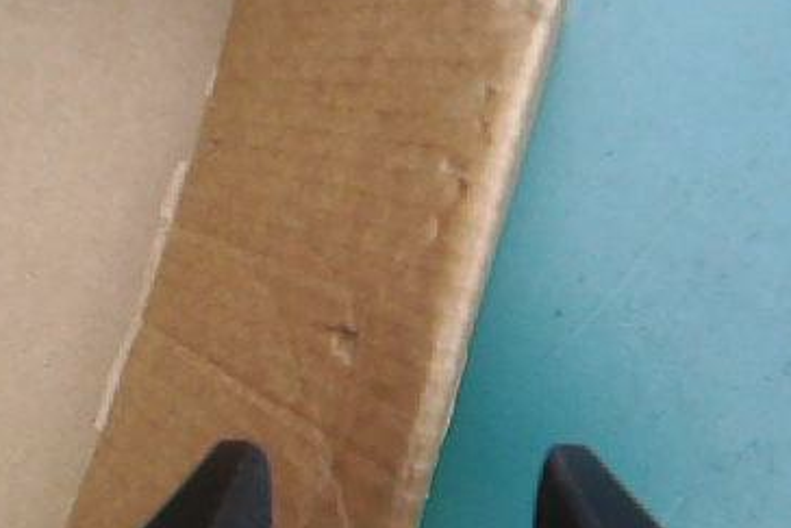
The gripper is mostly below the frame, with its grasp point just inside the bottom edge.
the box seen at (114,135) L/R of the gripper:
left
TCP to the box along tool axis:
15 centimeters
